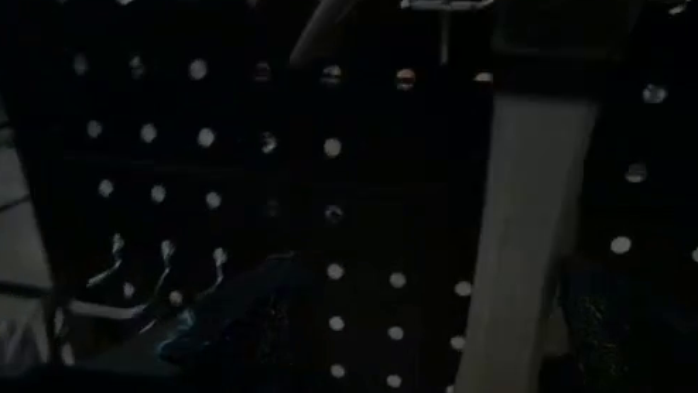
The surface at (404, 231) to the surface at (588, 338), how far?
1) 283 mm 2) 60 mm 3) 27 mm 4) 130 mm
=> 4
Quick one: the surface at (580, 291) or the surface at (375, 304), which is farther out from the camera?
1) the surface at (580, 291) 2) the surface at (375, 304)
=> 2
What is the distance between the surface at (216, 167) and the surface at (577, 161), measured point to point?
1) 179 mm 2) 98 mm
=> 1
What is the distance between the surface at (375, 304) and the surface at (580, 291), measured point to point?
1) 305 mm 2) 76 mm 3) 152 mm 4) 38 mm
=> 3
